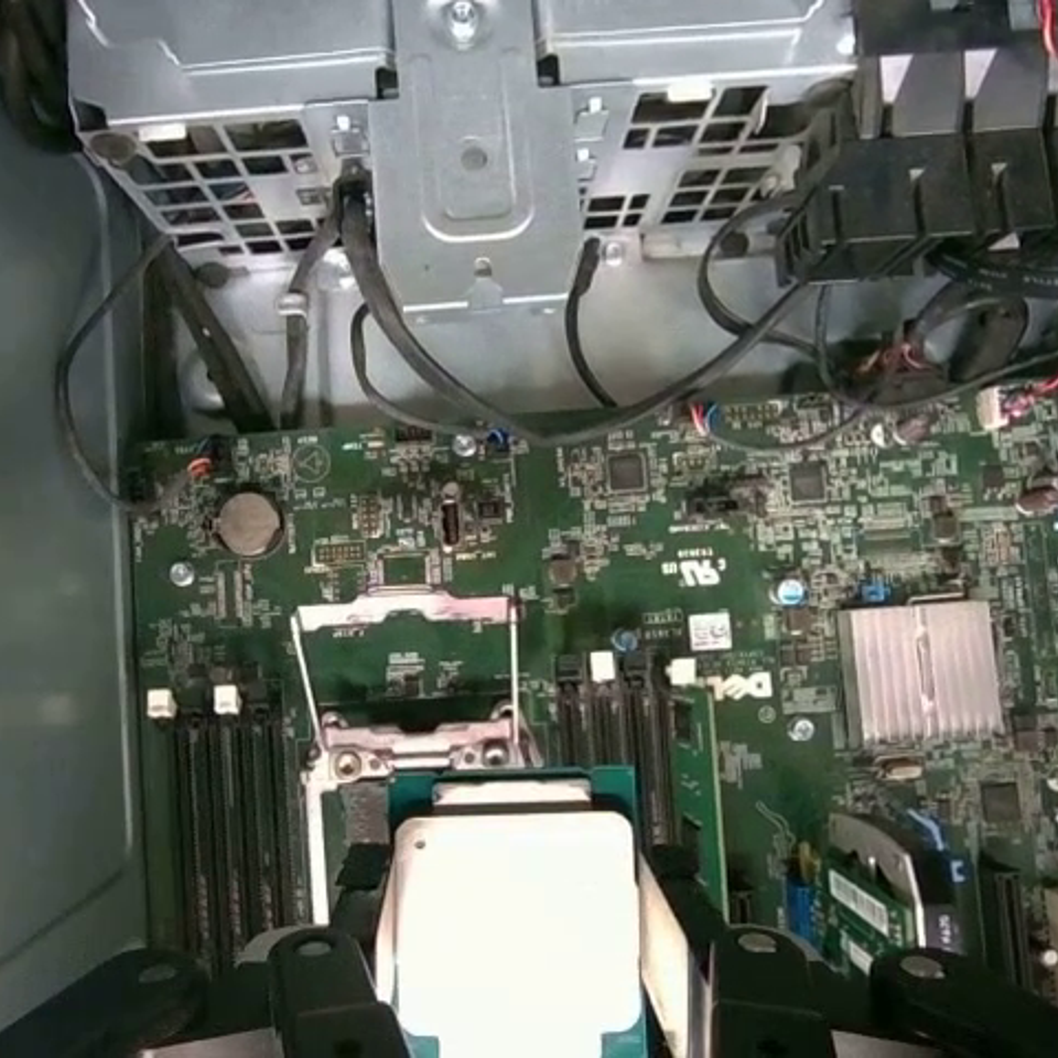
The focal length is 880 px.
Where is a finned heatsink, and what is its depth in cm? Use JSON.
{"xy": [920, 668], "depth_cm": 26.9}
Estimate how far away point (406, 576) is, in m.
0.28
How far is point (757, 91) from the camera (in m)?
0.22
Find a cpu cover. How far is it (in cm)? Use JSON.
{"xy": [411, 607], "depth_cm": 28.1}
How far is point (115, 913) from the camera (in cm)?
25.8
